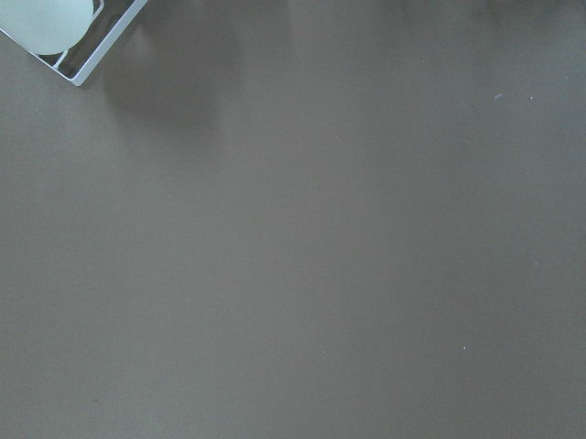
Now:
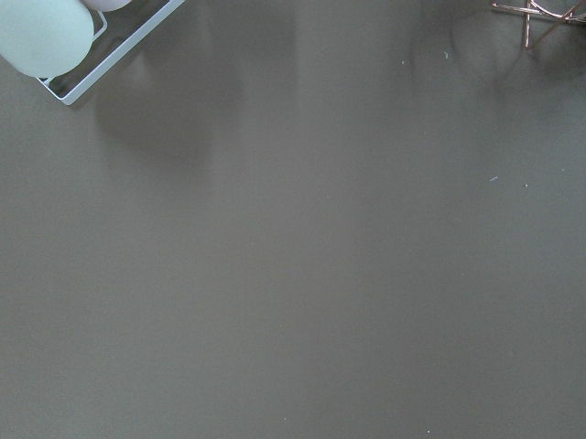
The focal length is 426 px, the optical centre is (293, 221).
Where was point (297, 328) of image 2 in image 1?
[324, 266]
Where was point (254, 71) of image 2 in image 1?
[248, 27]
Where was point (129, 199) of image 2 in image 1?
[148, 166]
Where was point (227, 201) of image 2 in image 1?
[240, 155]
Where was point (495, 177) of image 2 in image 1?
[500, 94]
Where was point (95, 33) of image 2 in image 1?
[94, 12]
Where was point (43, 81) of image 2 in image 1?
[52, 66]
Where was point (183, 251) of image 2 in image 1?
[206, 207]
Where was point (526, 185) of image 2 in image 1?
[531, 97]
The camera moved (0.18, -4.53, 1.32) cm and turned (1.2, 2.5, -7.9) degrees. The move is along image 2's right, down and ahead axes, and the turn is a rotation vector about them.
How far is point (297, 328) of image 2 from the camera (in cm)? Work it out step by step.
Match in image 1: (324, 266)
Lens distortion: small
Without the rotation = (324, 266) rotated by (-1.2, -2.5, 7.9) degrees = (298, 277)
Disparity in y = 277 − 328 = -51 px
Pixels from centre = 277 − 221 = 56 px
Depth = (focal length × move down − pixels from centre × move ahead) ÷ disparity = (426 × (-4.53) − 56 × 1.32) ÷ (-51) = (-1929.78 − 73.92) ÷ (-51) = -2003.7 ÷ (-51) = 39.3 cm
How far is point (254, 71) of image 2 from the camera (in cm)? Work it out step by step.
Match in image 1: (248, 27)
Lens distortion: small
Without the rotation = (248, 27) rotated by (-1.2, -2.5, 7.9) degrees = (256, 31)
Disparity in y = 31 − 71 = -40 px
Pixels from centre = 31 − 221 = -190 px
Depth = (focal length × move down − pixels from centre × move ahead) ÷ disparity = (426 × (-4.53) − (-190) × 1.32) ÷ (-40) = (-1929.78 − (-250.8)) ÷ (-40) = -1678.98 ÷ (-40) = 42.0 cm
